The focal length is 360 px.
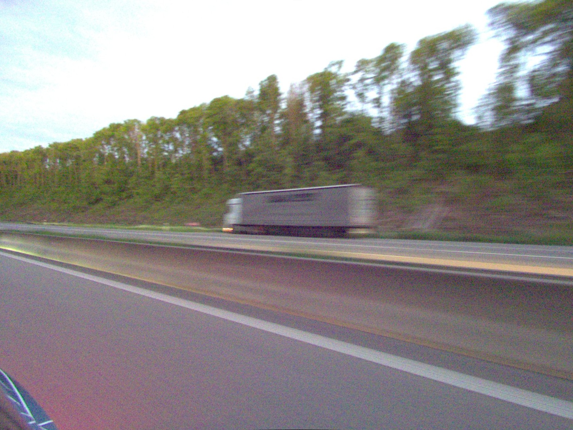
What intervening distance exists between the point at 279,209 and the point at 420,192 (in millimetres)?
21339

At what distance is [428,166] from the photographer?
50095 millimetres

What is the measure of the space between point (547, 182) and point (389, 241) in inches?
921

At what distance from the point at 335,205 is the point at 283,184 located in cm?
3457

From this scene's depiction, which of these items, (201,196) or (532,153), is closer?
(532,153)

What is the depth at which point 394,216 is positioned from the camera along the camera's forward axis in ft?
138

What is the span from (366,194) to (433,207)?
16.7 metres

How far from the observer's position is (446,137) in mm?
50854

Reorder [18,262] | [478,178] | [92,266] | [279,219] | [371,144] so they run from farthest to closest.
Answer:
[371,144]
[478,178]
[279,219]
[18,262]
[92,266]

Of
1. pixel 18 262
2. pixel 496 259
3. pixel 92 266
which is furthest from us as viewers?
pixel 496 259

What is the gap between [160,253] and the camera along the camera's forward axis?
842 centimetres

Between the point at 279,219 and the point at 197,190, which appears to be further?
the point at 197,190

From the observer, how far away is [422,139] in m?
55.4

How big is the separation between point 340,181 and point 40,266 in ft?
179

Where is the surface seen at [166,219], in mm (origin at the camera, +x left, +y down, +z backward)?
(24872, 893, -75420)

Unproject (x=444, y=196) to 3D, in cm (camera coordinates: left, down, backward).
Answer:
(-1952, -219, -4319)

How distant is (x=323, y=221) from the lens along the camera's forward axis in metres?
28.6

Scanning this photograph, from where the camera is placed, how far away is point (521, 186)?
3854 centimetres

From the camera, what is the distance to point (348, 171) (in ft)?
206

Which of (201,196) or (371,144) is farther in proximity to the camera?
(201,196)

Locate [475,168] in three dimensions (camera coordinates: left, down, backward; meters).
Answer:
(-26.20, -6.19, -48.58)

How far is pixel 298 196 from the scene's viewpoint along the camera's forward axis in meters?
30.7

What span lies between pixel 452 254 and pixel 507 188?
3039cm
